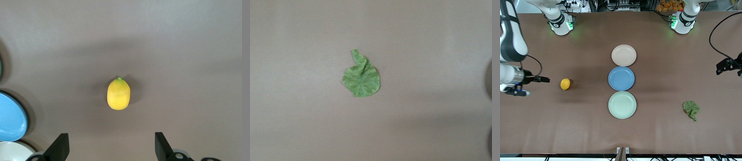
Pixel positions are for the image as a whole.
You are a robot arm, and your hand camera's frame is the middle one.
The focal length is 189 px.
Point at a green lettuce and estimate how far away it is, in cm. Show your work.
Position in the image: (361, 77)
Endpoints: (346, 86), (371, 64)
Span in pixels = sqrt((371 - 346)^2 + (86 - 64)^2) = 33 px
Real span: about 10.3 cm
Distance from the camera = focal length * real span / span in pixels = 189 * 10.3 / 33 = 59.0 cm
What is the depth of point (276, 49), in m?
0.59
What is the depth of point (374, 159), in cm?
61.4
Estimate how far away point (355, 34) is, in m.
0.58
